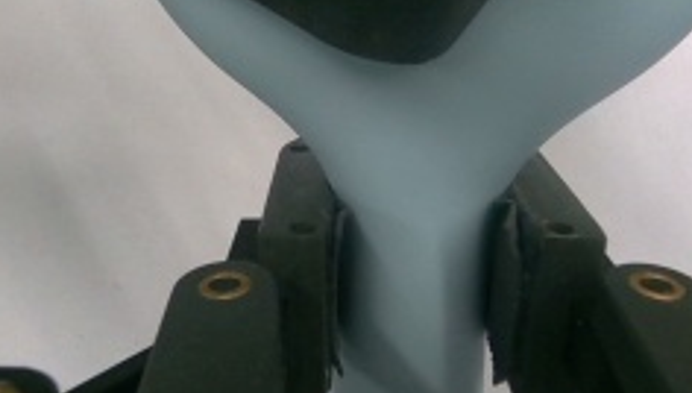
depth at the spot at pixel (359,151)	8.0 cm
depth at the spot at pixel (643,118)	19.6 cm
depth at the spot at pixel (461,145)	7.8 cm
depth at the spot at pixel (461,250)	8.5 cm
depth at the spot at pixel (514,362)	8.0 cm
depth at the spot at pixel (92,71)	21.1 cm
